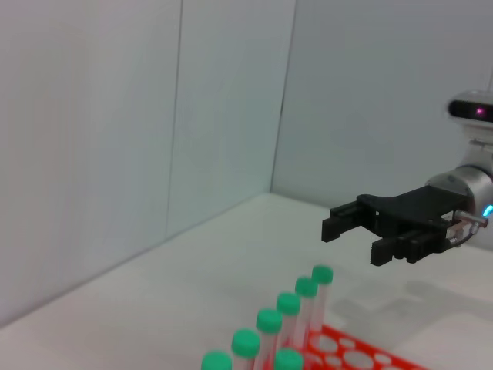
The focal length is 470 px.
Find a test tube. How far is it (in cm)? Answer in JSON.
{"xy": [245, 344], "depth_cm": 34.4}
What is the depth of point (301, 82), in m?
1.015
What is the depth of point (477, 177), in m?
0.524
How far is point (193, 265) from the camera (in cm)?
70.3
